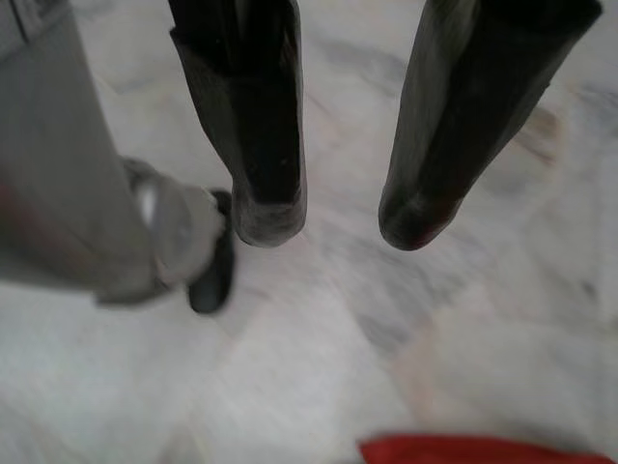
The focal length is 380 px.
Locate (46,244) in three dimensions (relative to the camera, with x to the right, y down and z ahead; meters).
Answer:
(-0.120, 0.004, 0.171)

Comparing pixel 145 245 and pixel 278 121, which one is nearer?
pixel 278 121

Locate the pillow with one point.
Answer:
(483, 449)

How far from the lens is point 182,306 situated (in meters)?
0.58

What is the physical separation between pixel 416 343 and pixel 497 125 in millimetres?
569

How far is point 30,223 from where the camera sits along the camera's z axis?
16.1 cm

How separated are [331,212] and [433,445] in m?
0.37

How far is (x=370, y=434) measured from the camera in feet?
1.83

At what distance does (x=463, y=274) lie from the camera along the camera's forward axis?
60.5 cm

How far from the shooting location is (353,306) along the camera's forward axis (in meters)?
0.59

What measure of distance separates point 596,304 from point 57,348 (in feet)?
2.76

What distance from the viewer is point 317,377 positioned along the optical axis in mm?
569

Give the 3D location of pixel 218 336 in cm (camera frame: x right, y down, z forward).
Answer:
(-14.0, 15.3, 57.4)

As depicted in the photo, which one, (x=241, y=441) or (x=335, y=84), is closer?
(x=241, y=441)

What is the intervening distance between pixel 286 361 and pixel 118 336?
0.25 metres

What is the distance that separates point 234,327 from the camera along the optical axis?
578 millimetres

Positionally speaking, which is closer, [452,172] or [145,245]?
[452,172]

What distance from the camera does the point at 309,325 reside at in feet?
1.91
